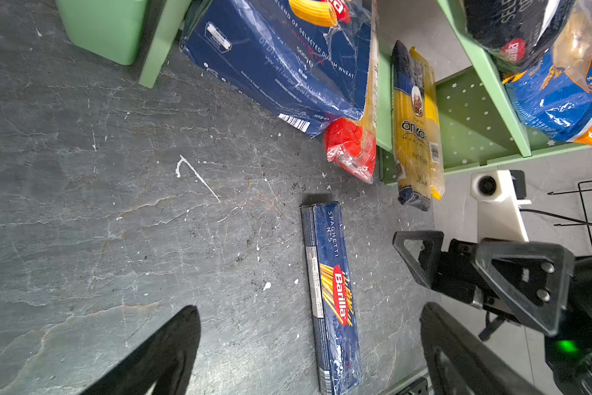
in the photo, does the long narrow pasta box seen at <334, 319> have to go down or up to get to the yellow spaghetti pack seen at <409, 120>? Answer: up
Assuming the camera doesn't move, which way should the yellow spaghetti pack be pushed sideways so it sits in the horizontal centre of the image? Answer: left
